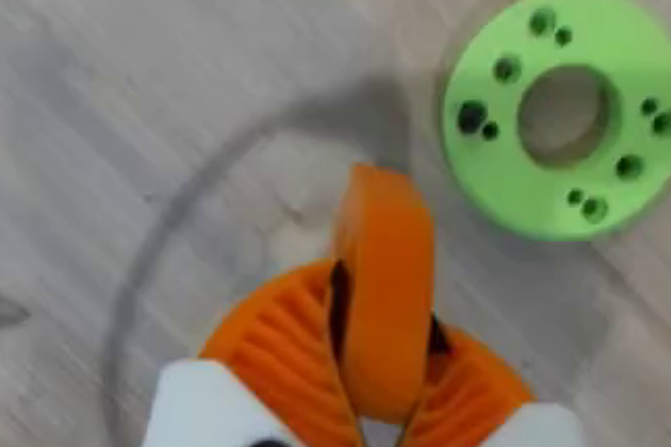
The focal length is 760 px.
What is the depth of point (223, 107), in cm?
29.2
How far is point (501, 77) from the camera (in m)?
0.274
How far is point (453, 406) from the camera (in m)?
0.169
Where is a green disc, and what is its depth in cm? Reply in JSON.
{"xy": [574, 25], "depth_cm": 26.2}
